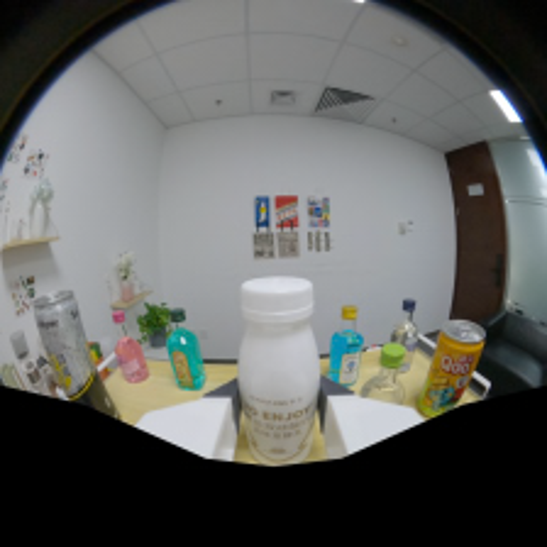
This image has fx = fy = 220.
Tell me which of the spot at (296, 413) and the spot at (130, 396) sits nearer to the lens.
the spot at (296, 413)

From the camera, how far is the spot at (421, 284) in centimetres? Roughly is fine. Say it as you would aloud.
two hundred eight centimetres

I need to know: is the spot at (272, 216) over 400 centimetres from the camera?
no

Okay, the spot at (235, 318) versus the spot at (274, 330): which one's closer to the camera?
the spot at (274, 330)

